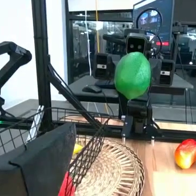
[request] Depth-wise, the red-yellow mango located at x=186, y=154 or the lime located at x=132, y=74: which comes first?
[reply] the lime
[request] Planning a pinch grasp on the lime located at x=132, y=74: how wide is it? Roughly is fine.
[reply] 6 centimetres
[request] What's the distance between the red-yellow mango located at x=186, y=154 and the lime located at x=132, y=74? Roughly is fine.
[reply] 34 centimetres
